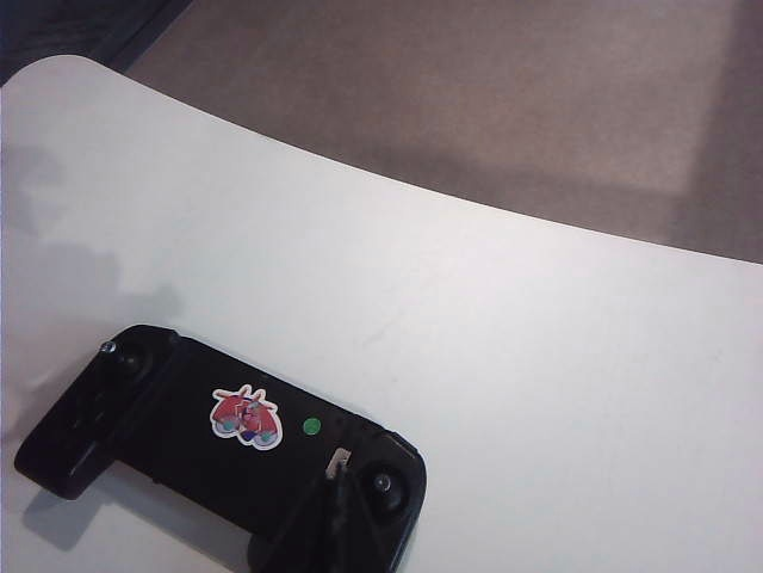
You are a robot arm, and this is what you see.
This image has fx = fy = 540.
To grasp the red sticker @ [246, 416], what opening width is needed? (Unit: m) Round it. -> 0.04m
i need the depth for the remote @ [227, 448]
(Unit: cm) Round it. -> 30cm
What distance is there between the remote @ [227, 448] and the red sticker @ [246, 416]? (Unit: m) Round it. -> 0.02m
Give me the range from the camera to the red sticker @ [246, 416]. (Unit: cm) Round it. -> 31cm
